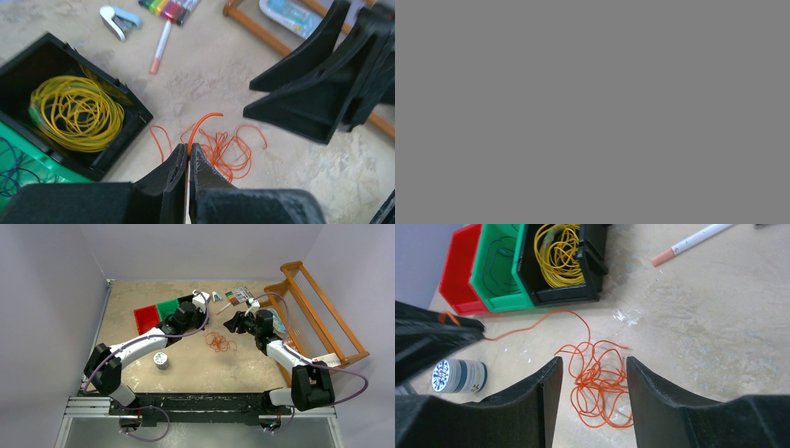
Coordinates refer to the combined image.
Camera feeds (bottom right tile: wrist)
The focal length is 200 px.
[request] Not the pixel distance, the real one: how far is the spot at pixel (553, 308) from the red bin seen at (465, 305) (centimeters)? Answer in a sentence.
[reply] The direct distance between the spot at pixel (553, 308) and the red bin seen at (465, 305) works out to 21.1 centimeters.
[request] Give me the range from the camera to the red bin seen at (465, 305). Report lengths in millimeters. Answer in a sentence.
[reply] Measured from the camera, the red bin seen at (465, 305) is 426 millimeters away.
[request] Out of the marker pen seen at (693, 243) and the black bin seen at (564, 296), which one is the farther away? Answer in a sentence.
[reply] Of the marker pen seen at (693, 243) and the black bin seen at (564, 296), the one with the larger depth is the black bin.
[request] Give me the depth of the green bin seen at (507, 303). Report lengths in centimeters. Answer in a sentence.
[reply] The camera is separated from the green bin seen at (507, 303) by 36.7 centimeters.
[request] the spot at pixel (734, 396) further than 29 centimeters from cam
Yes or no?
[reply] No.
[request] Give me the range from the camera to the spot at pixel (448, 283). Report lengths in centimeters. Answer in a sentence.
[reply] The spot at pixel (448, 283) sits 43.1 centimeters from the camera.
